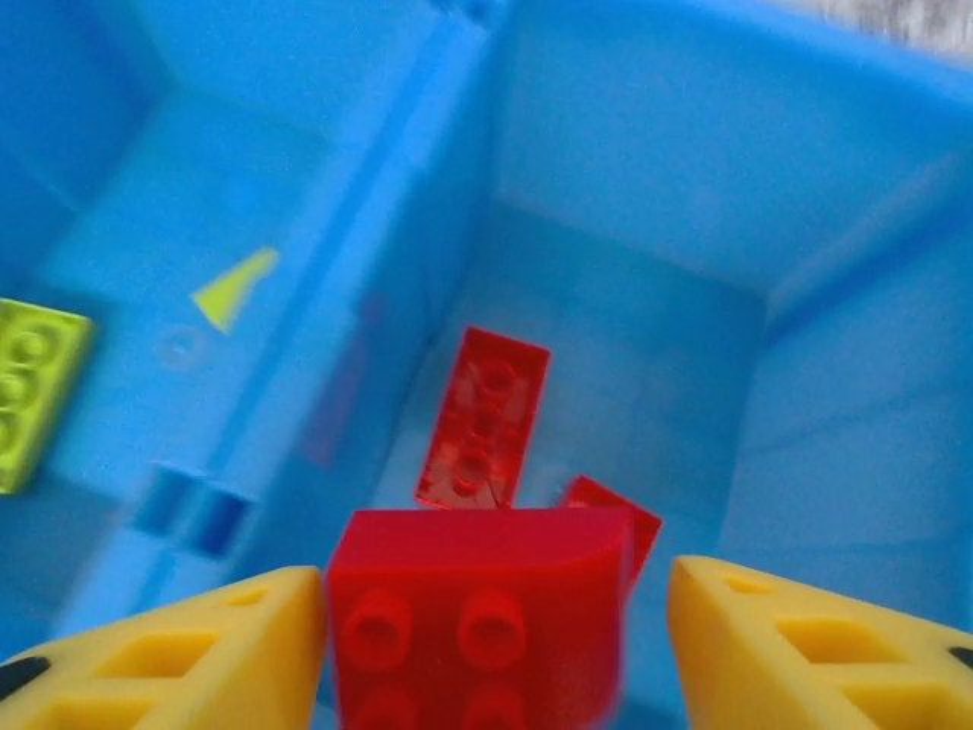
- Which arrow key, left or right, moves a cursor on this image from the lime-green studded brick at 41,341 toward the small red plastic brick at 481,437?
= right
- If a spotlight sweeping sideways lit the lime-green studded brick at 41,341 first and then the small red plastic brick at 481,437, which way was it moving, left or right?
= right
